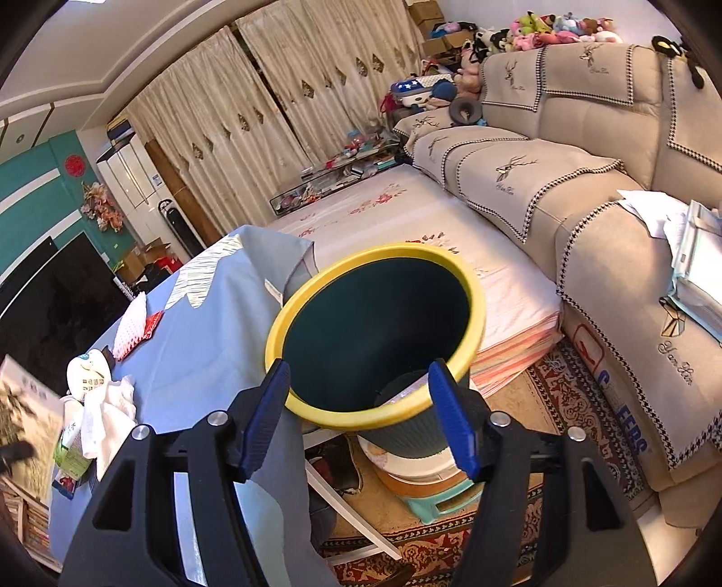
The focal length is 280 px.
Q1. Report the depth value at the dark-walled bin at pixel column 375, row 333.
[A] 77 cm
[B] 143 cm
[C] 42 cm
[D] 23 cm
A1. C

Q2. I'd like to know the distance between the dark-walled bin at pixel column 375, row 333 and the point at column 269, row 290.
[A] 73 cm
[B] 38 cm
[C] 19 cm
A2. C

Q3. whether the point at column 165, row 403 is farther from the viewer than the point at column 134, row 208
[A] Yes
[B] No
A3. B

Q4. Estimate the distance that separates the point at column 280, row 244 and the point at column 134, row 208.
[A] 130 cm
[B] 66 cm
[C] 256 cm
[D] 34 cm
A4. C

